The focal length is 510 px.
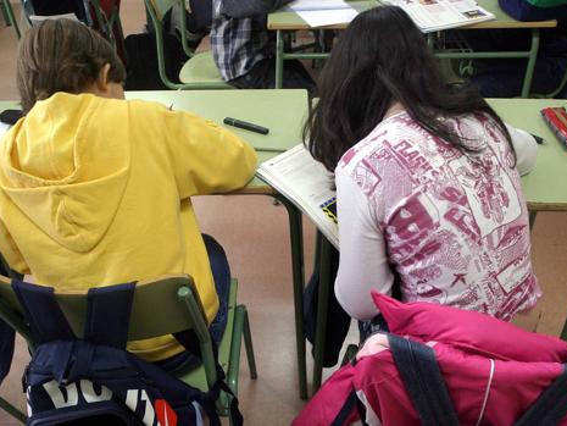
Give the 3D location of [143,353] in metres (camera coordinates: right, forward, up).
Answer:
(-0.27, 1.01, -0.27)

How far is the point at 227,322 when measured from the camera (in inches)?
47.6

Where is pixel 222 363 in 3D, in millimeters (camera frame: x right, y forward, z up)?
(-133, 1132, -328)

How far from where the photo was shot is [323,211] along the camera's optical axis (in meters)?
1.09

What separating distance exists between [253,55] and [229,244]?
81cm

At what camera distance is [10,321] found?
929 millimetres

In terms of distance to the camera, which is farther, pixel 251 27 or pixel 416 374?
pixel 251 27

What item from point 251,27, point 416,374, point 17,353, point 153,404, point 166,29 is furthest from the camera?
point 166,29

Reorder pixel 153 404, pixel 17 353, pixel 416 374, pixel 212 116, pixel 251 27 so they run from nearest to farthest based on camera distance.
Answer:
pixel 416 374
pixel 153 404
pixel 212 116
pixel 17 353
pixel 251 27

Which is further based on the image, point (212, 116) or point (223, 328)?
point (212, 116)

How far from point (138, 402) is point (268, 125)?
0.80 metres

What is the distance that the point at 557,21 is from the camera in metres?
2.01

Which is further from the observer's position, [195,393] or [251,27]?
[251,27]

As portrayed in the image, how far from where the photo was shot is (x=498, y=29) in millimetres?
2293

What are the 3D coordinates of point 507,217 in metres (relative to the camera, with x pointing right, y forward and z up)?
(0.40, 0.89, -0.01)

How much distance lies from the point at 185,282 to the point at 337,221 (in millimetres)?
368

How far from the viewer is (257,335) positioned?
5.77ft

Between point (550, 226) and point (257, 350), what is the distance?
1367mm

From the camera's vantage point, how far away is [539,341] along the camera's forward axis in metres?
0.65

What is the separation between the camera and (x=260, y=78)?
7.43ft

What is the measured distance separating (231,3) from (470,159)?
1.51 metres

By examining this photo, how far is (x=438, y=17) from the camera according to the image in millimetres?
2027

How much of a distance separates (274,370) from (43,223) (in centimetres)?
98
